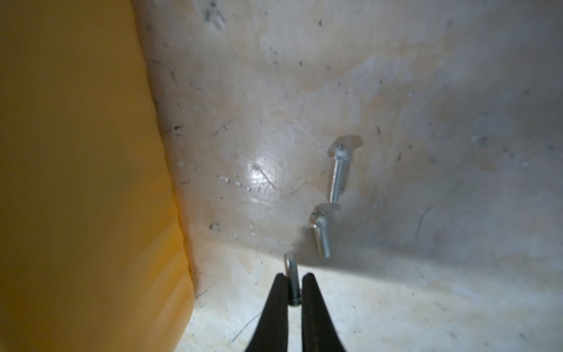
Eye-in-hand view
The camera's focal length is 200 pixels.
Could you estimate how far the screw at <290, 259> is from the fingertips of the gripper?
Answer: 0.4 inches
